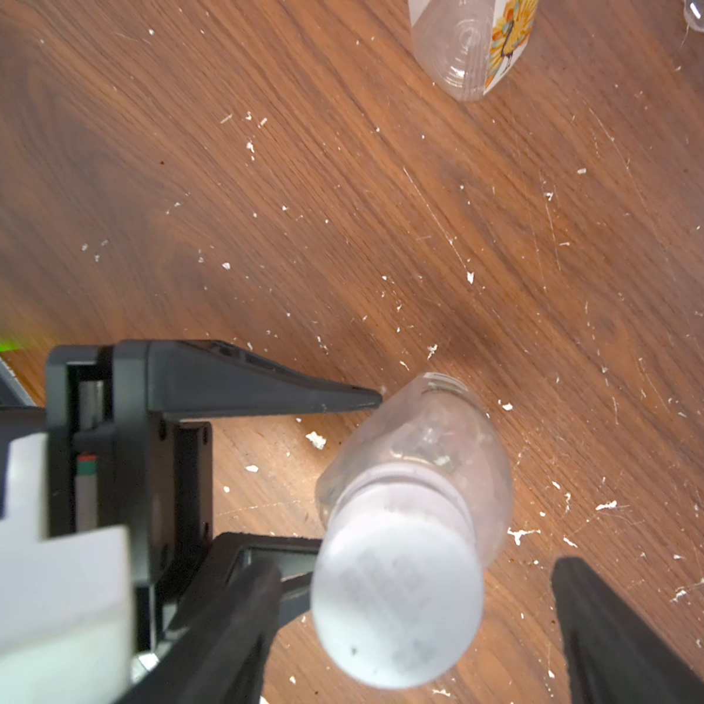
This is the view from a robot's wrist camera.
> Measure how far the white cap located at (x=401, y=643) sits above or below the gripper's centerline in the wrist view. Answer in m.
Down 0.002 meters
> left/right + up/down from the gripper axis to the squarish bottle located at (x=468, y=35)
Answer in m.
Right 0.033 meters; up 0.136 meters
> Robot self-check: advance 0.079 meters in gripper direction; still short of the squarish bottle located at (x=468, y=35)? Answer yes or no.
Yes
